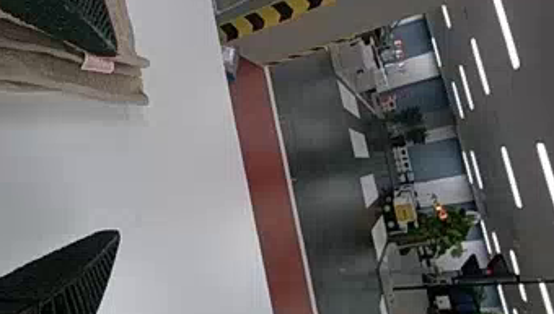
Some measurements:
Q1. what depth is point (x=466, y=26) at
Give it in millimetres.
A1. 8033 mm

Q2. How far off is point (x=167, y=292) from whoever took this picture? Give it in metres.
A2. 0.328 m

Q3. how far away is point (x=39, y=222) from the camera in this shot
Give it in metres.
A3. 0.233 m

